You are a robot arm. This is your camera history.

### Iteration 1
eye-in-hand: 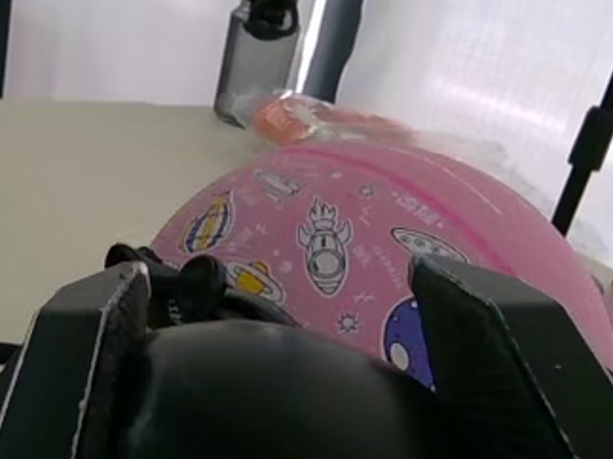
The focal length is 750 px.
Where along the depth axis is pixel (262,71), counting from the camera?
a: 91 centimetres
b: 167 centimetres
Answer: a
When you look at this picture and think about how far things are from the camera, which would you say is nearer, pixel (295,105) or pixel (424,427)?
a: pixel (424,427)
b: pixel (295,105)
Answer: a
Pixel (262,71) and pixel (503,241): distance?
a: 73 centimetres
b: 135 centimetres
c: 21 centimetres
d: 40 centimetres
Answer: a
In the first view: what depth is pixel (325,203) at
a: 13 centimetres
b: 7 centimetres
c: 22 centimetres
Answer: c
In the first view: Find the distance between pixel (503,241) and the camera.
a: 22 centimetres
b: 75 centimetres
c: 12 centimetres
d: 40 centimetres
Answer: a

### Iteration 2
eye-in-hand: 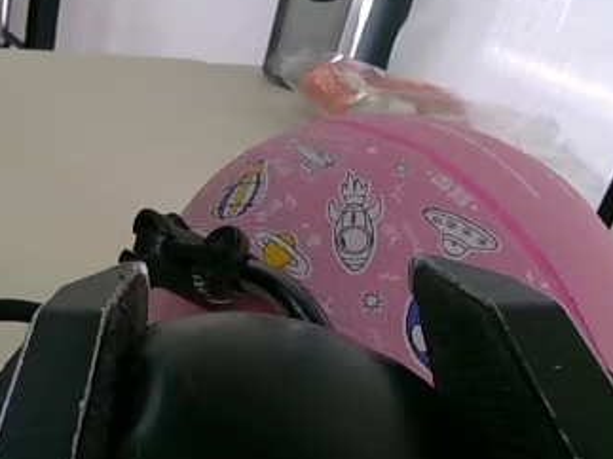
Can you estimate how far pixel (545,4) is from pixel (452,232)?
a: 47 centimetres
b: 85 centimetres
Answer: b
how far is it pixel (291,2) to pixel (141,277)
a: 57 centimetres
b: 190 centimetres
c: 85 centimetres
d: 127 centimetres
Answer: c
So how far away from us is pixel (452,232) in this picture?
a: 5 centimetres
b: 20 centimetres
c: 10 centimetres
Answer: b
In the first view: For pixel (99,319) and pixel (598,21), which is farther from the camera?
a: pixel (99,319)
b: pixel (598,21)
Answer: b
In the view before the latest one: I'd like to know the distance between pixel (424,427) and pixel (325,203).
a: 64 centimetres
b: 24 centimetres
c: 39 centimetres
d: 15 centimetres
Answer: d
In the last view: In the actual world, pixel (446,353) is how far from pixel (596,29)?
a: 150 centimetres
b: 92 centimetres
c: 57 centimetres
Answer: b
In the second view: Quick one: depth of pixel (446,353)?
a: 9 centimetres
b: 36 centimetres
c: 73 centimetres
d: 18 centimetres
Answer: a
